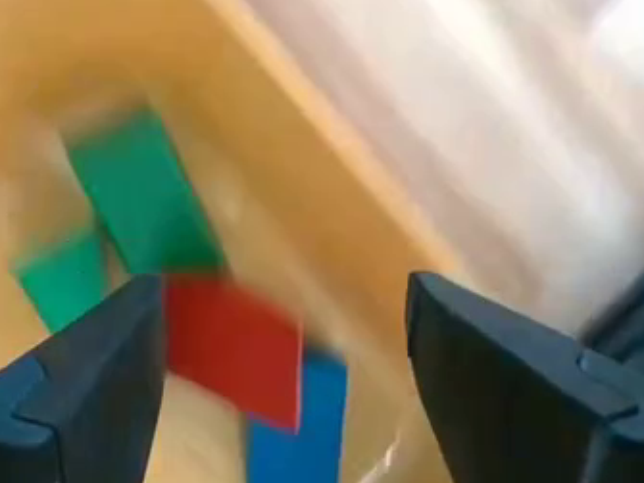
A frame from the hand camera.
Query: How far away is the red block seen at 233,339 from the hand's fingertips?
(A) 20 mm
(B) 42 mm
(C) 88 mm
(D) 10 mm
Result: C
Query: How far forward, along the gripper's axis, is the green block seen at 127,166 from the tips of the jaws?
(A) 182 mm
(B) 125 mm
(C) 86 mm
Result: C
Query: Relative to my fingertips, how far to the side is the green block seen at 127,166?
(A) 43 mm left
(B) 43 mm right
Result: A
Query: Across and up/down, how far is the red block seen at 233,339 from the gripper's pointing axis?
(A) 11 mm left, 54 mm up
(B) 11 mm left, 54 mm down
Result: B
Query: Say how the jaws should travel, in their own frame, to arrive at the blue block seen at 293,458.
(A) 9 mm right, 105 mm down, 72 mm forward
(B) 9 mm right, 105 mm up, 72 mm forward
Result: A
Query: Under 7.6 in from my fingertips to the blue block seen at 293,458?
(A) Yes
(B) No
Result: A
